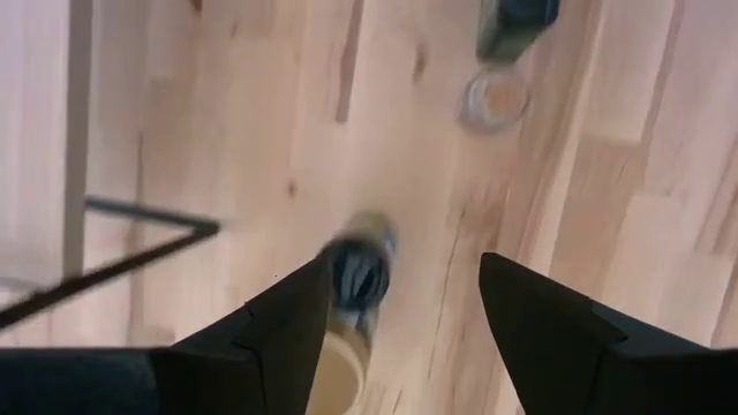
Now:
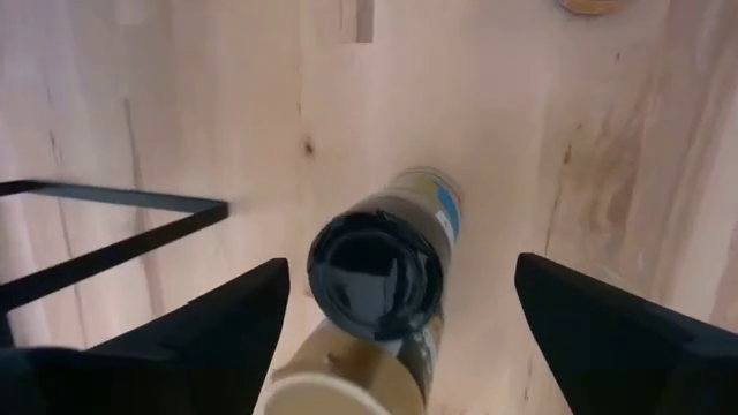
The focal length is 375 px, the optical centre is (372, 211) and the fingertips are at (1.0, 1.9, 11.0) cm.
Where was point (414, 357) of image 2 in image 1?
[366, 332]
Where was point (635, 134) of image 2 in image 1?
[502, 203]
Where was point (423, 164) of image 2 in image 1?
[372, 208]
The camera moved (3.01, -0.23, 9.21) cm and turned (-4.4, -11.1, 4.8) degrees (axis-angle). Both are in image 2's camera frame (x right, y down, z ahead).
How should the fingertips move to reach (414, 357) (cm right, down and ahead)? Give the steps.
In image 1: (366, 332)
Lens distortion: small
Corrected for the turn = (366, 332) rotated by (4.4, 11.1, -4.8) degrees = (448, 300)
Parallax in y = 300 − 357 = -57 px
Pixels from centre = 300 − 211 = 89 px
Depth = (focal length × move down − pixels from centre × move ahead) ÷ parallax = (375 × (-0.23) − 89 × 9.21) ÷ (-57) = (-86.25 − 819.69) ÷ (-57) = -905.94 ÷ (-57) = 15.9 cm
Right of the camera = (x − centre x) × depth ÷ focal length = (414 − 372) × 15.9 ÷ 375 = 1.8 cm
Down from the camera = (y − centre y) × depth ÷ focal length = (357 − 211) × 15.9 ÷ 375 = 6.2 cm
Offset = (right, down, depth) − fingertips = (1.8, 6.2, 15.9) − (1.0, 1.9, 11.0) = (0.8, 4.3, 4.9) cm
Is that point where the fingertips would close? no
